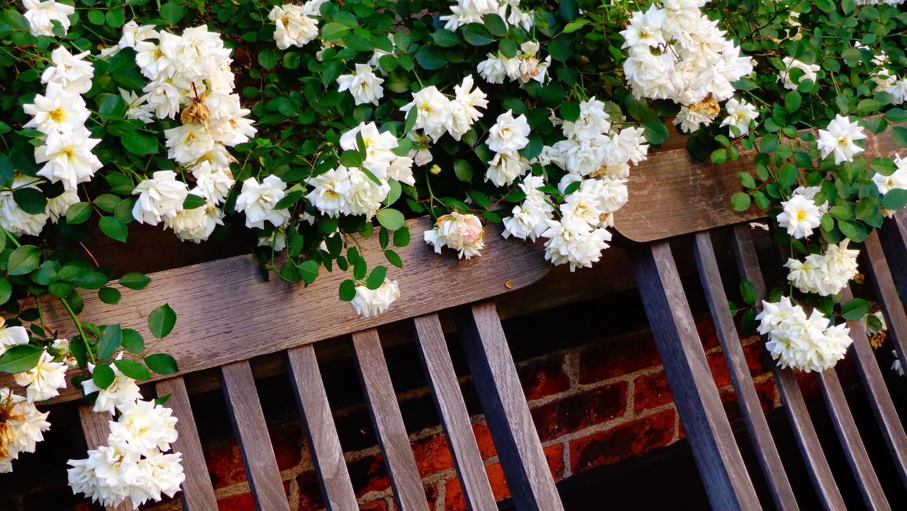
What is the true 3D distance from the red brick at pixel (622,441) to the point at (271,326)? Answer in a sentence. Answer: A straight line from the red brick at pixel (622,441) to the point at (271,326) would be 30.4 inches long.
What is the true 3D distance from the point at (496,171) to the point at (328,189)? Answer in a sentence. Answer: A straight line from the point at (496,171) to the point at (328,189) would be 9.3 inches long.
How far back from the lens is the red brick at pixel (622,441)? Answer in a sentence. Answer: The red brick at pixel (622,441) has a depth from the camera of 64.2 inches.
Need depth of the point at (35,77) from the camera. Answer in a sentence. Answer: The z-distance from the camera to the point at (35,77) is 40.5 inches.
